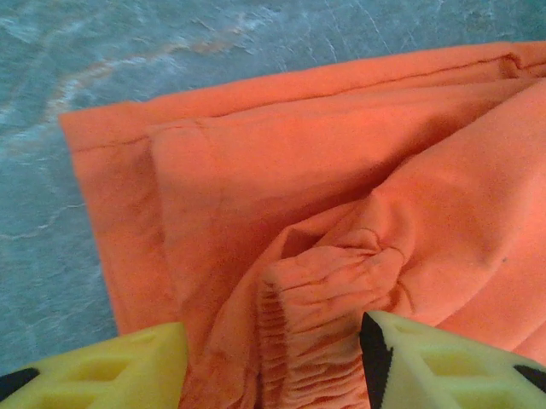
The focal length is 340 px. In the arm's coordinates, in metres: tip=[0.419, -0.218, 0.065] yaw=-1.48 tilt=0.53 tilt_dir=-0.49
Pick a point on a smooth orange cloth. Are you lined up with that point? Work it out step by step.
Smooth orange cloth: at (268, 209)
Spot straight below the gripper: (265, 320)
Gap right in the picture ~ 0.007 m
Gap up in the picture ~ 0.033 m
Picture right, in the arm's axes = (cos(yaw), sin(yaw)) = (cos(-1.48), sin(-1.48)) = (0.091, -0.996)
Picture up, in the arm's axes = (-sin(yaw), cos(yaw)) = (0.996, 0.091)
Move = gap right * picture right + gap up * picture up = 0.007 * (0.091, -0.996) + 0.033 * (0.996, 0.091) = (0.034, -0.004) m
Target = tip + move = (0.419, -0.218) + (0.034, -0.004) = (0.453, -0.222) m
Length of the move = sqrt(0.034**2 + (-0.004)**2) = 0.034 m
Lined up (within 0.02 m)? 0.034 >= 0.02, so no
